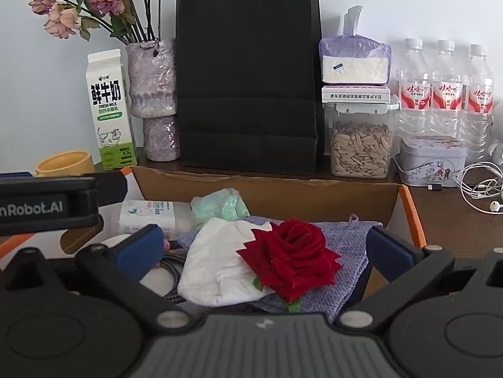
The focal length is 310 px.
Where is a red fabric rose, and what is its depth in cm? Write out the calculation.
Position in the image: (293, 256)
Edge pixels: (259, 281), (324, 235)
Size in the image = sqrt((324 - 259)**2 + (281 - 235)**2) = 80 px
Actual size ~ 4.7 cm
Depth = focal length * actual size / size in the image = 310 * 4.7 / 80 = 18.2 cm
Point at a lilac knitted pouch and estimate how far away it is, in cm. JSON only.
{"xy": [345, 237], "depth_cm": 21.1}
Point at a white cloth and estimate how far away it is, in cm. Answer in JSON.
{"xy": [215, 267], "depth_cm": 18.9}
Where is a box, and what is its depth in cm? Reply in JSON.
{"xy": [265, 183], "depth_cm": 32.7}
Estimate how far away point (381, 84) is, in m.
0.425
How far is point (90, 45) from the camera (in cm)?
70.5
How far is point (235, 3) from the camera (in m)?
0.476
